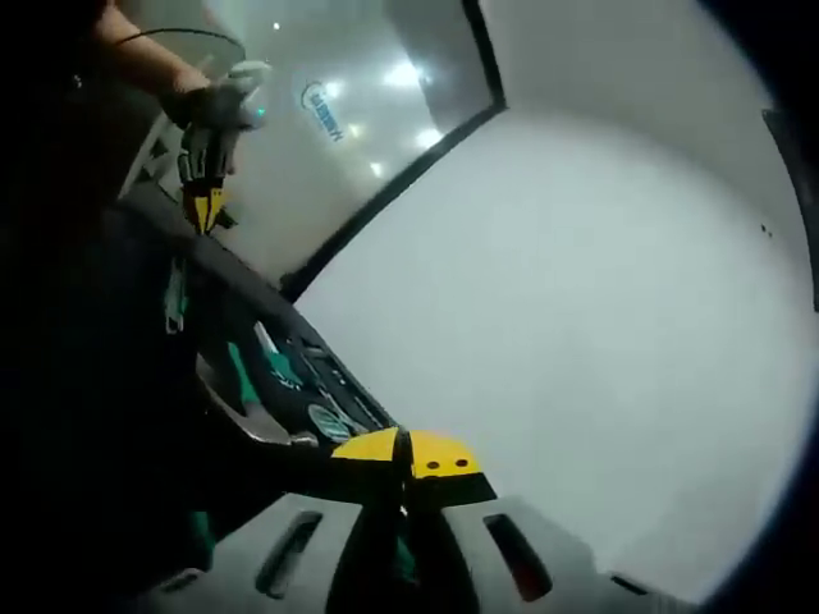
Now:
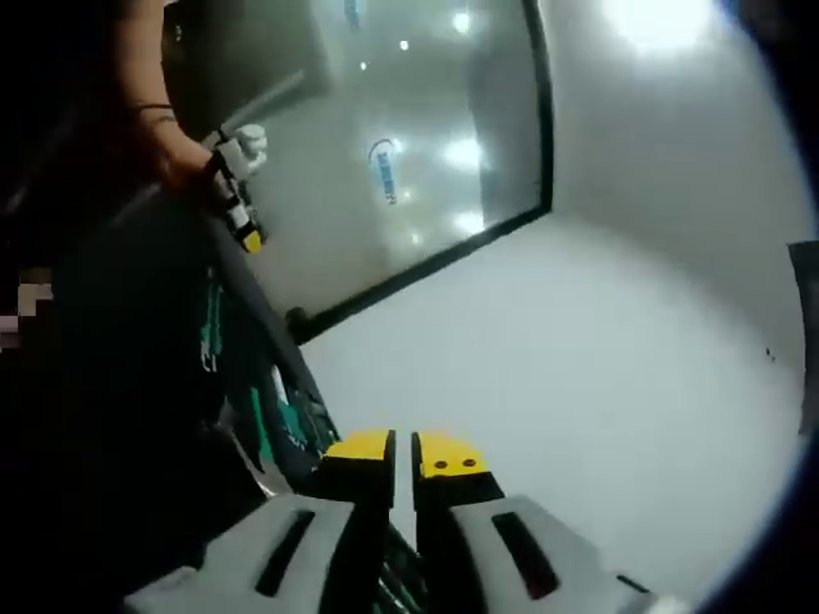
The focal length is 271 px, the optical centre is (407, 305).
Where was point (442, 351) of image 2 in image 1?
[429, 264]
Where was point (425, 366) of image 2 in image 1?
[417, 283]
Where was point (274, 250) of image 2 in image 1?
[239, 223]
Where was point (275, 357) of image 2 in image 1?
[258, 314]
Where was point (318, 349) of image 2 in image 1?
[312, 299]
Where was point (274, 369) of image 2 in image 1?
[257, 324]
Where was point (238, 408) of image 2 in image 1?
[215, 366]
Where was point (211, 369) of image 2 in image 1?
[178, 329]
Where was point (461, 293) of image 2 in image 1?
[434, 204]
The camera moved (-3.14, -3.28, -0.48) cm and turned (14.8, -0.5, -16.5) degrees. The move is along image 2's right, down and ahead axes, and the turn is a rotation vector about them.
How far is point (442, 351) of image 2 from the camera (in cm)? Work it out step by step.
In image 1: (429, 264)
Lens distortion: small
Corrected for the turn = (429, 264) rotated by (-14.8, 0.5, 16.5) degrees = (432, 342)
Shift in x = 432 - 442 = -10 px
Pixels from centre = 432 - 407 = 25 px
Depth = (focal length * move right - pixels from centre * move ahead) / shift = (271 * (-3.14) - 25 * (-0.48)) / (-10) = (-850.94 - (-12)) / (-10) = -838.94 / (-10) = 83.9 cm
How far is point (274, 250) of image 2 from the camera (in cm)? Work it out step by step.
In image 1: (239, 223)
Lens distortion: too large to triangulate
Depth: about 78.8 cm
